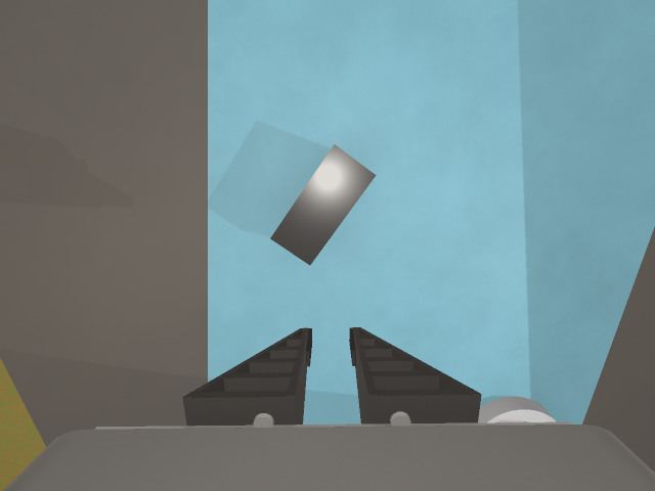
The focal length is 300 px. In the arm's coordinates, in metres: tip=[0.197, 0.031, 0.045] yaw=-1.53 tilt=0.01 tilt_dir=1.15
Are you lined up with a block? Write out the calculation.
Block: at (322, 205)
Where the gripper would land: (330, 253)
Gap right in the image ≈ -0.004 m
Gap up in the image ≈ 0.048 m
Image right, in the arm's axes = (cos(yaw), sin(yaw)) = (cos(-1.53), sin(-1.53)) = (0.041, -0.999)
Image up, in the arm's axes = (-sin(yaw), cos(yaw)) = (0.999, 0.041)
Move = gap right * image right + gap up * image up = -0.004 * (0.041, -0.999) + 0.048 * (0.999, 0.041) = (0.048, 0.006) m
Target = tip + move = (0.197, 0.031) + (0.048, 0.006) = (0.245, 0.037) m
Length of the move = sqrt(0.048^2 + 0.006^2) = 0.048 m
Lined up (within 0.02 m)? 0.048 >= 0.02, so no
